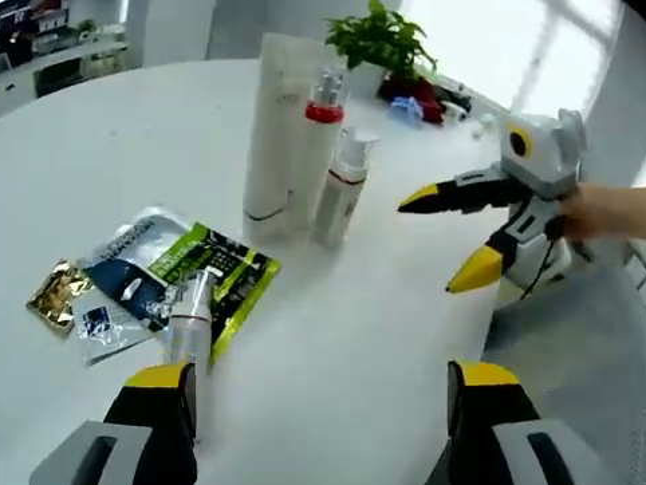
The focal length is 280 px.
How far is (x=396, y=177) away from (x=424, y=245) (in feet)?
0.550

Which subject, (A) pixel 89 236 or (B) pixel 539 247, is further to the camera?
(A) pixel 89 236

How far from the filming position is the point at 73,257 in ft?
0.620

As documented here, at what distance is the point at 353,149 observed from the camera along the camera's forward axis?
222mm

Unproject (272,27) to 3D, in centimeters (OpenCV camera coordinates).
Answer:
(-48.5, -216.6, 222.2)

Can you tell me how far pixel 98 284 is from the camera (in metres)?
0.181

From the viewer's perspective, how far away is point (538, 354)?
20.1cm

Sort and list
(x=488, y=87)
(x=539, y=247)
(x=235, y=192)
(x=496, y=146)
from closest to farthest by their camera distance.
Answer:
(x=539, y=247), (x=235, y=192), (x=496, y=146), (x=488, y=87)

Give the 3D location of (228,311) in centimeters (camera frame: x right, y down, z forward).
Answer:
(-7.3, 5.4, 20.8)

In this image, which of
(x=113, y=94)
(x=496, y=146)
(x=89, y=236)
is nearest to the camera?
(x=89, y=236)

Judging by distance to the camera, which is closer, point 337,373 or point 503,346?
point 337,373

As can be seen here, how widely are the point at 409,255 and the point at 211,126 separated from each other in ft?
1.258

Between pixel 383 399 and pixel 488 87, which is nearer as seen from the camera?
pixel 383 399

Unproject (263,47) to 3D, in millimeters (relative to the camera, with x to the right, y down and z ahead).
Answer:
(-37, -124, 146)

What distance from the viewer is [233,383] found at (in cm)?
17.1

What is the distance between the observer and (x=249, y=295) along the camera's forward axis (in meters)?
0.225

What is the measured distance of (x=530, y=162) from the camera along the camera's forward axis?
0.192 metres

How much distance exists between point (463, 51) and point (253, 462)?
2424 millimetres

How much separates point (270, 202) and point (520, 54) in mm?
2299

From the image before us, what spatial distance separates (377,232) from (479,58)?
84.42 inches

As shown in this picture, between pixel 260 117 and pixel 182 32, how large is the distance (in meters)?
2.800

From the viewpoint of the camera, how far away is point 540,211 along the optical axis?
0.194 m

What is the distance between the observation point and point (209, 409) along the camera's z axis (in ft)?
0.498
